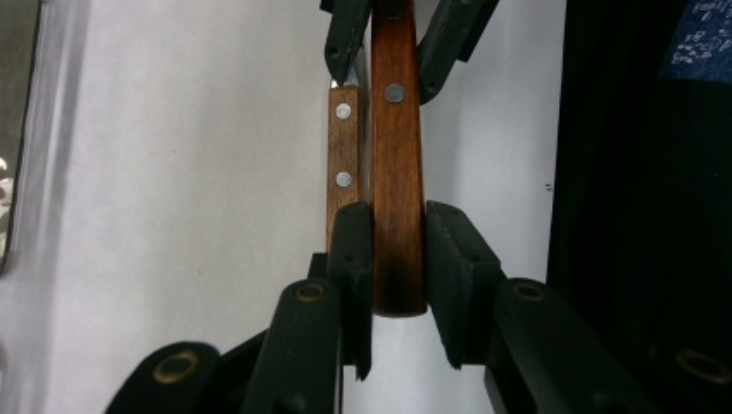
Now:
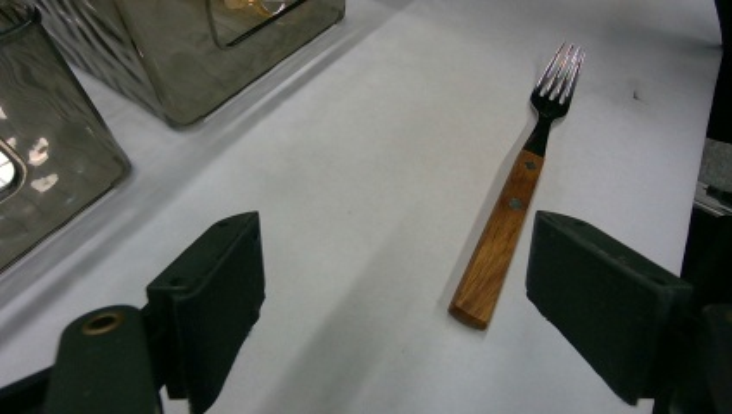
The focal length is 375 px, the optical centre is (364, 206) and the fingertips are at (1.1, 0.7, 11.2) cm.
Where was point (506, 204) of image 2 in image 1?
[334, 181]
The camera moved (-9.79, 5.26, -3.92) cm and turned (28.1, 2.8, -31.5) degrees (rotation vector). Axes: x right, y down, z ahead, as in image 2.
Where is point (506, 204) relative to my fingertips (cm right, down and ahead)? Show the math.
Match in image 1: (334, 181)
Lens distortion: small
Corrected for the turn = (334, 181) rotated by (-28.1, -2.8, 31.5) degrees = (279, 346)
Parallax in x = 279 - 506 = -227 px
Pixels from centre = 279 - 364 = -85 px
Depth = (focal length * move right - pixels from centre * move ahead) / parallax = (375 * (-9.79) - (-85) * (-3.92)) / (-227) = (-3671.25 - 333.2) / (-227) = -4004.45 / (-227) = 17.6 cm
Right of the camera = (x - centre x) * depth / focal length = (506 - 364) * 17.6 / 375 = 6.7 cm
Down from the camera = (y - centre y) * depth / focal length = (204 - 206) * 17.6 / 375 = -0.1 cm
From the fingertips = (right, down, depth) - fingertips = (6.7, -0.1, 17.6) - (1.1, 0.7, 11.2) = (5.6, -0.8, 6.4) cm
Between the fingers? no
